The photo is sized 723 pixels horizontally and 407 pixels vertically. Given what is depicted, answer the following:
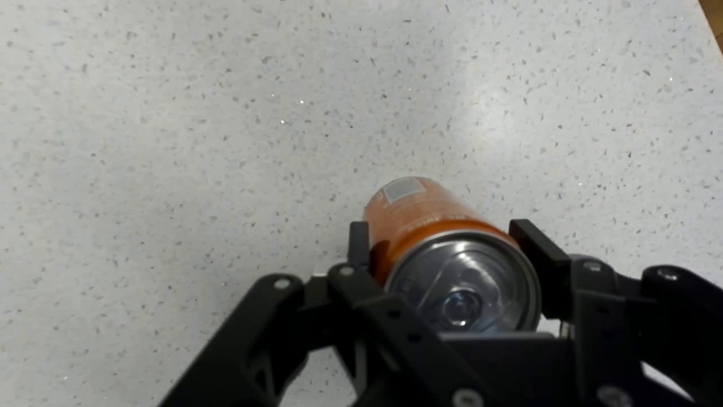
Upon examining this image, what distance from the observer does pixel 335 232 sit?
23.7cm

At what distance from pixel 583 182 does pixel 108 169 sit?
0.266m

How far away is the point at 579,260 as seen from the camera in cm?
12.6

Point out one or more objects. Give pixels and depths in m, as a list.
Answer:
- can (423, 217): 0.154 m

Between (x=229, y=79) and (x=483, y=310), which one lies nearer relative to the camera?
(x=483, y=310)

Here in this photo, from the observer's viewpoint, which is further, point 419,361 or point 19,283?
point 19,283

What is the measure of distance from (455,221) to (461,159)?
0.317 feet

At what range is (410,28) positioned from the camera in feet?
0.718

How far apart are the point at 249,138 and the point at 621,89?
208mm

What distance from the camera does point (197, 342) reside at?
0.245 metres

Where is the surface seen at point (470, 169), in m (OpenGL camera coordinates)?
(0.060, 0.019, -0.236)

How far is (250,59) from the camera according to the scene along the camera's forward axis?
0.709 feet

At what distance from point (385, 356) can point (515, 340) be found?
0.033 meters

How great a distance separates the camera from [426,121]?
0.229 metres

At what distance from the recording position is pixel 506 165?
0.237 metres

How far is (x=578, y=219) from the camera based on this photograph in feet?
0.810

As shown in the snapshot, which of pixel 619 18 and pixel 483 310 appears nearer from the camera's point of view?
pixel 483 310

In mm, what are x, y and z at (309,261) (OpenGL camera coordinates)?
(-31, -33, -240)
